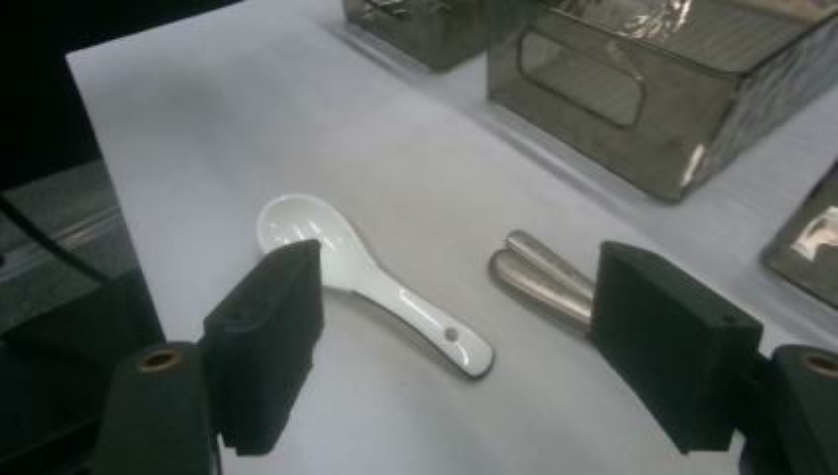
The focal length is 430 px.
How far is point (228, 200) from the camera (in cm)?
26.4
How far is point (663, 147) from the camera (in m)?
0.210
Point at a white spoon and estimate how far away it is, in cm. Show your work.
Location: (297, 218)
Edges: (263, 208), (487, 343)
Size in the image = √((487 − 263)² + (343 − 208)²) = 262 px
True size ≈ 12.9 cm
Distance from the camera = focal length × true size / size in the image = 430 × 12.9 / 262 = 21.2 cm
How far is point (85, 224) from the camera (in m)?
1.144
